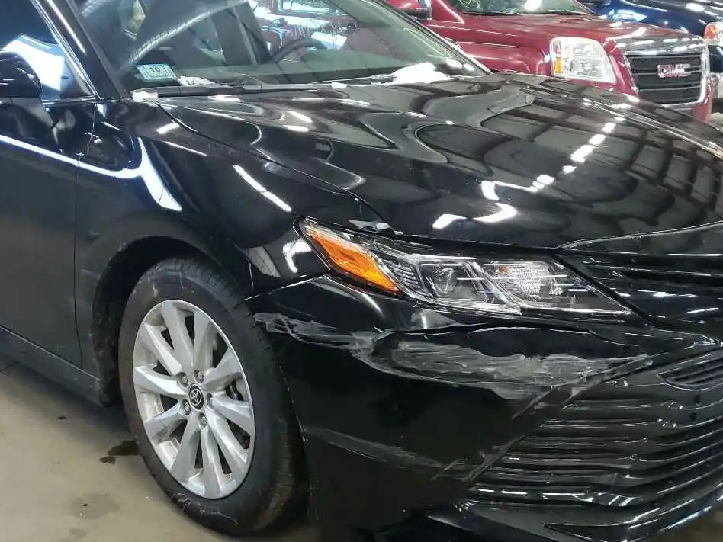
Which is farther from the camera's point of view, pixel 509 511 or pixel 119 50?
pixel 119 50

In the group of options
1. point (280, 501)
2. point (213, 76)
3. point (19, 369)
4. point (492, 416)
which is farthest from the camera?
point (19, 369)

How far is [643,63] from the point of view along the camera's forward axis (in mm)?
6007

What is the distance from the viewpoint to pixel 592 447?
164 cm

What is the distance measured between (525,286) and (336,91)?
2.90 ft

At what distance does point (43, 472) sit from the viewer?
2342 mm

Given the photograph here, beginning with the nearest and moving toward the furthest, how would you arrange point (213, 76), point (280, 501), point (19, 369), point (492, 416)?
point (492, 416)
point (280, 501)
point (213, 76)
point (19, 369)

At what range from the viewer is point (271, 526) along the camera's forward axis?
1971 millimetres

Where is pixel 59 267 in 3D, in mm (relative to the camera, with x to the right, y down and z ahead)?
(-726, -10, 2209)

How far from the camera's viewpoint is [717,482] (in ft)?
5.90

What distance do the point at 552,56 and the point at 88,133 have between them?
13.0ft

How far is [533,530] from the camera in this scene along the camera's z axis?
163cm

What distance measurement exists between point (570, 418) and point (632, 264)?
29 centimetres

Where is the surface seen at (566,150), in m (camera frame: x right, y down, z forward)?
(0.42, -0.24, 1.99)

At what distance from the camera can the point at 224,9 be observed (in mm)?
2546

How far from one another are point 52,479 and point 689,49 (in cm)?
523

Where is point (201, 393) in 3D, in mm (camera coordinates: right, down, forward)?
(-341, 262, 1978)

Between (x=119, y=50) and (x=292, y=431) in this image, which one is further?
(x=119, y=50)

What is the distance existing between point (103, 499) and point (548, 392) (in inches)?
46.5

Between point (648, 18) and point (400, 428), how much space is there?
7.02m

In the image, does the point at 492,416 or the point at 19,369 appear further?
the point at 19,369

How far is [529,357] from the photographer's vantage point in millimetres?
1604

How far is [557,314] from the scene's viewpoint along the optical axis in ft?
5.35
